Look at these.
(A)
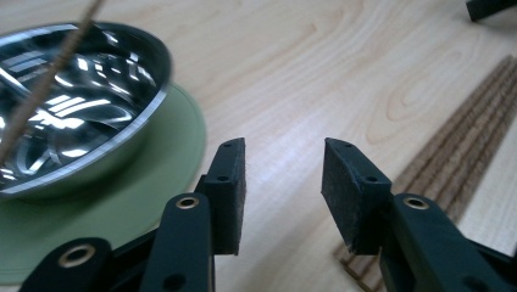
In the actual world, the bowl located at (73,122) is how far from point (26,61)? That's roughly 5.1 cm.
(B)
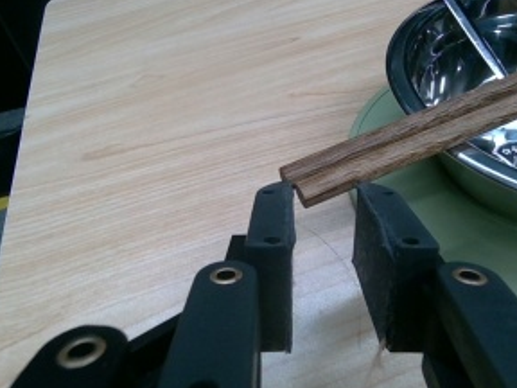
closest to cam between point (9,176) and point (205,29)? Point (205,29) is closer.
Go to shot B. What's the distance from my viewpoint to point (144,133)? 22.0 cm from the camera.
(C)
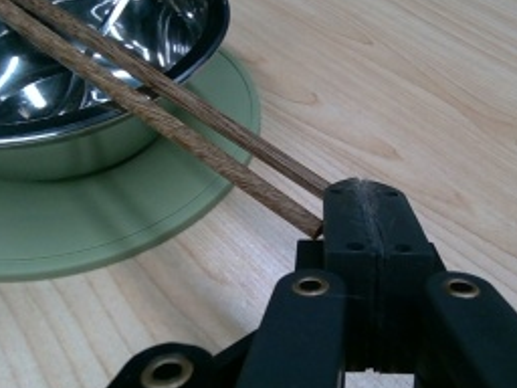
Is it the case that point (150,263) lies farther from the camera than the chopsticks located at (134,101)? yes
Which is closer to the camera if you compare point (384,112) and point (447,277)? It's point (447,277).
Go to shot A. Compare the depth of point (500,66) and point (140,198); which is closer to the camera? Going with point (140,198).
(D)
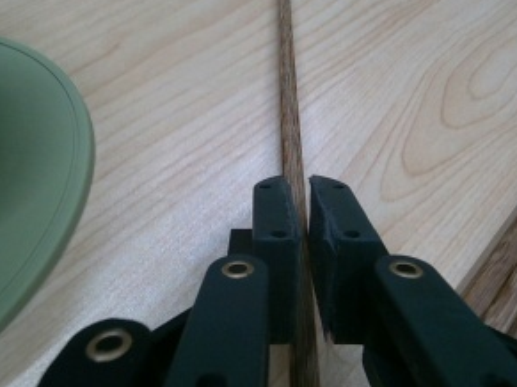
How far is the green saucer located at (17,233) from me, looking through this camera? Roughly 11.5 cm.
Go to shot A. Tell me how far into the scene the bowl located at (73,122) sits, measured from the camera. About 16.4 cm from the camera.
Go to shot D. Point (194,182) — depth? About 13.1 cm.
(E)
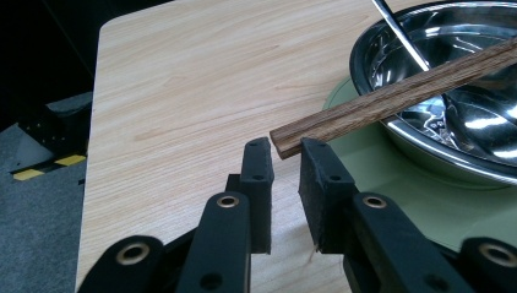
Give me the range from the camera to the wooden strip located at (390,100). I'd say 10.1 cm.
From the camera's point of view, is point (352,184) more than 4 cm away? yes
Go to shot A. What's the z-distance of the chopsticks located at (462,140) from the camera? 17.4 cm from the camera.
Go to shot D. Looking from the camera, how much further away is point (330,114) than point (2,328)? Depth difference is 4.4 cm.
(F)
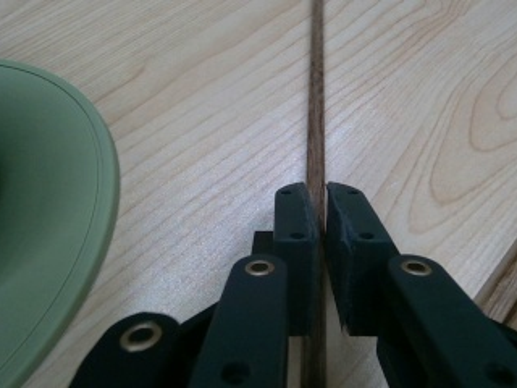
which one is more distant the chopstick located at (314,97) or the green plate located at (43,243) The chopstick is farther.
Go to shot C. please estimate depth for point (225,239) Roughly 16.3 cm.
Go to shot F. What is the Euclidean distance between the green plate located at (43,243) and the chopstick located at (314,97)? About 11.0 cm apart.
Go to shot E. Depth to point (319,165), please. The depth is 8.4 cm.
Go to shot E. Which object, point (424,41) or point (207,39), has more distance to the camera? That would be point (207,39).
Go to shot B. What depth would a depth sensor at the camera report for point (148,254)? The camera is 16.9 cm from point (148,254).
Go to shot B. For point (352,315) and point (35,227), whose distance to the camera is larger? It would be point (35,227).
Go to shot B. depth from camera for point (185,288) About 15.6 cm from the camera.
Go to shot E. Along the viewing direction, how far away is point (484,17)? Looks like 16.2 cm.
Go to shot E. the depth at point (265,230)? It's about 8.1 cm away.
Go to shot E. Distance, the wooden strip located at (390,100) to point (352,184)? roughly 4.5 cm
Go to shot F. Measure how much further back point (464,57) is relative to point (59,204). About 3.1 cm further away.
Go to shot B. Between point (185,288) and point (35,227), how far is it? 8.5 cm
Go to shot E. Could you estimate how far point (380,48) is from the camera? Its depth is about 16.1 cm.
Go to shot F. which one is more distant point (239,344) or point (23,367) My answer is point (23,367).
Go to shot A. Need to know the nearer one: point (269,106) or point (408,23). It looks like point (269,106) is nearer.
